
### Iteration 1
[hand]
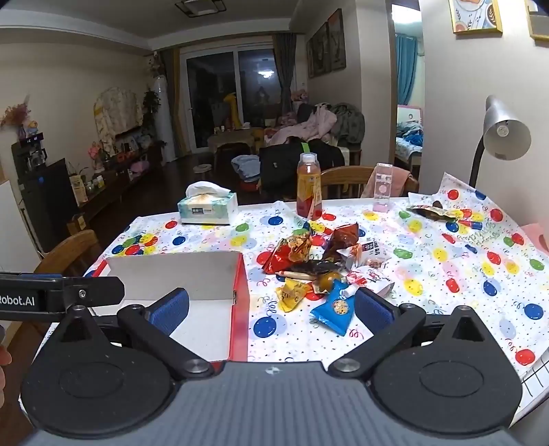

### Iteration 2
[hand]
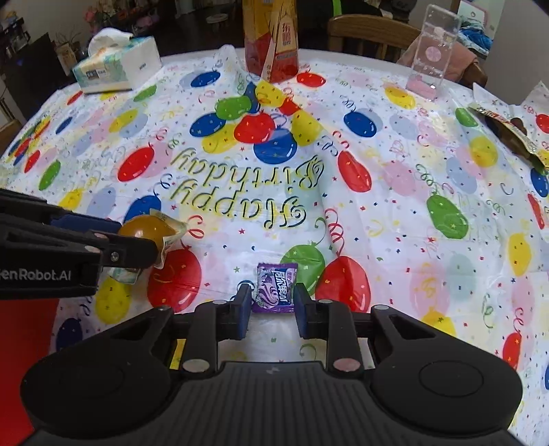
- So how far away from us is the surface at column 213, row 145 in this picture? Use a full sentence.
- The range from the camera to the surface at column 213, row 145 is 24.4 centimetres.
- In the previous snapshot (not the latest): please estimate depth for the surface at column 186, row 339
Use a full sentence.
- In camera coordinates, the surface at column 186, row 339 has a depth of 38.1 centimetres.
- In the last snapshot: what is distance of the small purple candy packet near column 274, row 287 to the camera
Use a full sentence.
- The distance from the camera to the small purple candy packet near column 274, row 287 is 15.0 centimetres.
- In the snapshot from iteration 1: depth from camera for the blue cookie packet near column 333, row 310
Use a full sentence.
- Judging by eye, the blue cookie packet near column 333, row 310 is 39.3 centimetres from the camera.
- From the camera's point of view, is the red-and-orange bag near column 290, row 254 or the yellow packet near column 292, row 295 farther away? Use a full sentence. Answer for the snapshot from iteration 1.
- Comparing the yellow packet near column 292, row 295 with the red-and-orange bag near column 290, row 254, the object at greater depth is the red-and-orange bag.
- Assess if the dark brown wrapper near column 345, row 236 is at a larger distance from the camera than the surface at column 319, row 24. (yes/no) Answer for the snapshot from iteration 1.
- No
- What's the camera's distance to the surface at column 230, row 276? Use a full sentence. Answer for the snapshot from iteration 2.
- Seen from the camera, the surface at column 230, row 276 lies at a depth of 18.2 centimetres.
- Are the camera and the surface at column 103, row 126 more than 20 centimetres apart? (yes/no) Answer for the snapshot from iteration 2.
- Yes
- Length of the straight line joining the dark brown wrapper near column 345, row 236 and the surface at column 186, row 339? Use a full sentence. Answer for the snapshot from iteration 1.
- The distance of the dark brown wrapper near column 345, row 236 from the surface at column 186, row 339 is about 37.1 centimetres.
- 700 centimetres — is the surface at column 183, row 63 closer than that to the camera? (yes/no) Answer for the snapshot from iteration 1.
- Yes
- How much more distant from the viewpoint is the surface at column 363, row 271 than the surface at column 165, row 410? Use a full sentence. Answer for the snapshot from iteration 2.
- Taking the surface at column 165, row 410 as the reference, the surface at column 363, row 271 is farther away by 12.5 centimetres.
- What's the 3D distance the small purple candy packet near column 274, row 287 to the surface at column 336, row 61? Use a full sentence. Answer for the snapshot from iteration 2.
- A straight line from the small purple candy packet near column 274, row 287 to the surface at column 336, row 61 would be 36.9 centimetres long.
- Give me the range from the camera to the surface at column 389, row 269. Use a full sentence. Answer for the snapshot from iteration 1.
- The camera sees the surface at column 389, row 269 at a depth of 49.4 centimetres.
